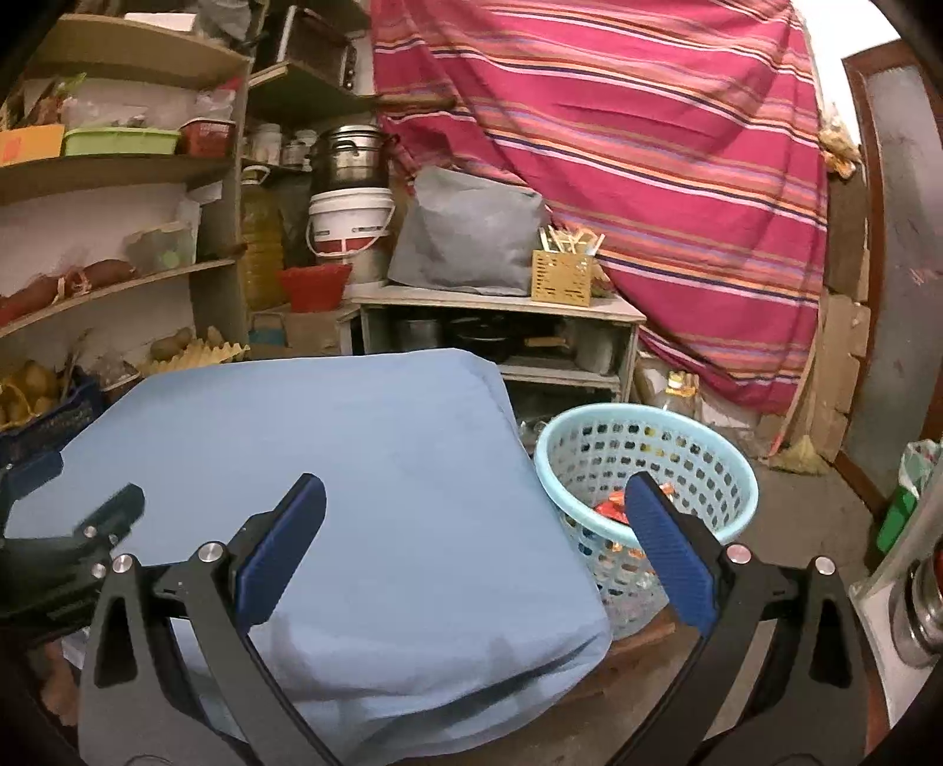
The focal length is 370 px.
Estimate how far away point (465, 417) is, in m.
0.454
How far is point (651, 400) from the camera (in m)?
1.134
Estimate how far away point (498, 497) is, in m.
0.312
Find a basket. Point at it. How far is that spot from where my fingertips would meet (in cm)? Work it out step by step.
Where the fingertips would meet: pixel (474, 475), depth ≈ 12.9 cm
Basket: pixel (561, 277), depth ≈ 86.5 cm
Ahead = object depth - fingertip depth = 86.5 - 12.9 = 73.6 cm
Right of the fingertips ≈ 22.3 cm
Down from the fingertips ≈ -27.7 cm
Distance = sqrt(ahead^2 + right^2 + down^2) = sqrt(73.6^2 + 22.3^2 + (-27.7)^2) = 81.7 cm
